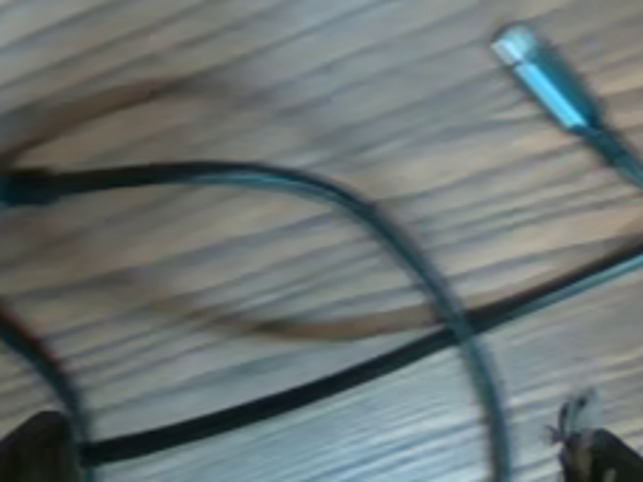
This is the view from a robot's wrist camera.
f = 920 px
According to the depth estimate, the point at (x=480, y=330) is 23.3 cm from the camera.
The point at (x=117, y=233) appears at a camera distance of 21.5 cm.
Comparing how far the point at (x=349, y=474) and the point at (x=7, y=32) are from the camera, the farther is the point at (x=349, y=474).
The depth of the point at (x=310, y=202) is 21.9 cm.
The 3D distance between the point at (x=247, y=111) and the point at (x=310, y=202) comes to 2.6 cm.
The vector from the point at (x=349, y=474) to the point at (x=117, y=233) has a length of 8.4 cm.
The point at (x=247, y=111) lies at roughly 21.2 cm from the camera.
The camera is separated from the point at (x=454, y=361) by 23.4 cm.
